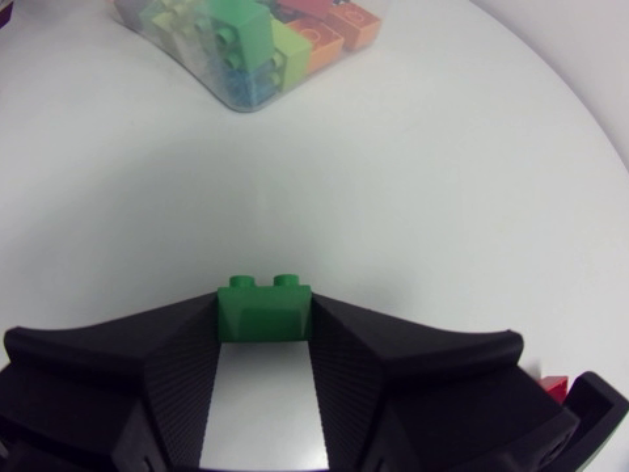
spatial distance point x=122, y=70 to the green brick near x=264, y=312 (m):
0.208
sensor-to-green brick near x=264, y=312 distance (m):
0.098
point x=509, y=349 observed depth (m):
0.047
